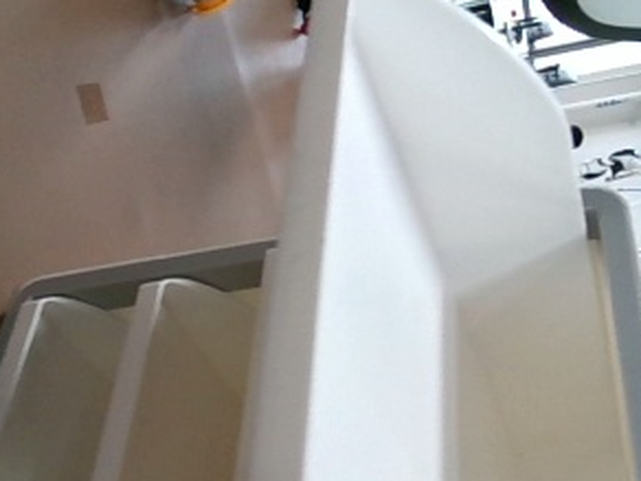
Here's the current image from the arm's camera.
Estimate the camera's range to the surface at <312, 376>. Tell me briefly.
Answer: Looks like 17.1 cm.
Estimate the camera's range to the surface at <36, 203>. Tell me briefly.
Answer: Looks like 45.8 cm.
Estimate the camera's range to the surface at <198, 297>. Tell me briefly.
Answer: Looks like 38.2 cm.
